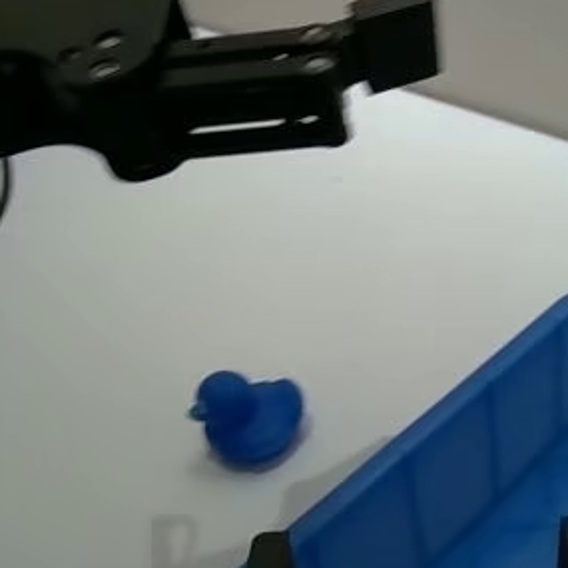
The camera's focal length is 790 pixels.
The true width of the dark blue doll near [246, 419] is 2 in.
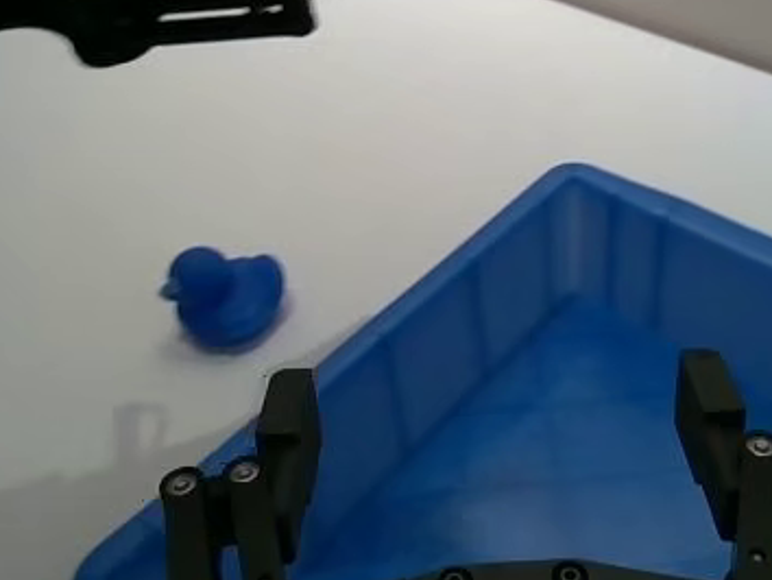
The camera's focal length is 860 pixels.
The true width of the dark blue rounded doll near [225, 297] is 2 in.
